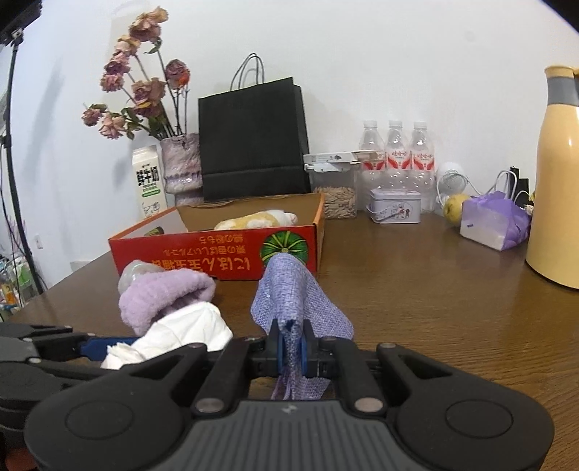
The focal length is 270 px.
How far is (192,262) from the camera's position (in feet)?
1.131

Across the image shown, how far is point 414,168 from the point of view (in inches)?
22.50

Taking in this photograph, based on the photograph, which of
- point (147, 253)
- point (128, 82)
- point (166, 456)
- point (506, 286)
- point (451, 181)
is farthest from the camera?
point (128, 82)

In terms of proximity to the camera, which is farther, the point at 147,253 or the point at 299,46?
the point at 299,46

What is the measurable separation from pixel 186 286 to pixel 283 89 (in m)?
0.460

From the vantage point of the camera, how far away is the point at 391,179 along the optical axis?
1.942 feet

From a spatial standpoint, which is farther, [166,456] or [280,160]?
[280,160]

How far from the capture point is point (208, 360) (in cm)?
8.0

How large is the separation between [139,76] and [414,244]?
932 mm

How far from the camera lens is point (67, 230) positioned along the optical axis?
986 millimetres

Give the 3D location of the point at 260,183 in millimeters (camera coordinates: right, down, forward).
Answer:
(-65, -118, 603)

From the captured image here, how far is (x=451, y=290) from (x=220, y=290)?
0.279 m

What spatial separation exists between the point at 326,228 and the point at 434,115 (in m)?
0.410

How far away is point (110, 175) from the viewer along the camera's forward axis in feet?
2.723

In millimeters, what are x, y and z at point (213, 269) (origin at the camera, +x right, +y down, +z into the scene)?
(-100, 44, 344)

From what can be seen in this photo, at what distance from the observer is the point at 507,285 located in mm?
256

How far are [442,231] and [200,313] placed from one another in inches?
17.97

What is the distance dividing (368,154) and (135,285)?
1.556 feet

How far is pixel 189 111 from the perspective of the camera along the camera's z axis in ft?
2.281

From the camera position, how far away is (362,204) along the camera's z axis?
622 mm

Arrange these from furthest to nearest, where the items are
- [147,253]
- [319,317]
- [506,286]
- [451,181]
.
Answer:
[451,181]
[147,253]
[506,286]
[319,317]

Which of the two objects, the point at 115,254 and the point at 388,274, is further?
the point at 115,254

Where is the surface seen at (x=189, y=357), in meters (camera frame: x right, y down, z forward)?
(-0.032, 0.038, 0.075)
